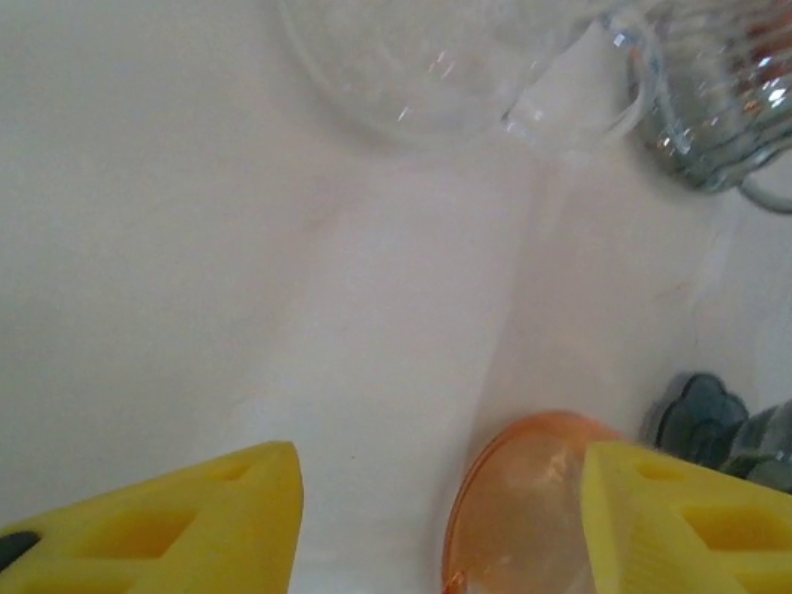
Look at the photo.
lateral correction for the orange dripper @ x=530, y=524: right
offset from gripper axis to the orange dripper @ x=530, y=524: right: 3.7 cm / down: 13.1 cm
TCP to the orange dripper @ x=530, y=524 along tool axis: 9.7 cm
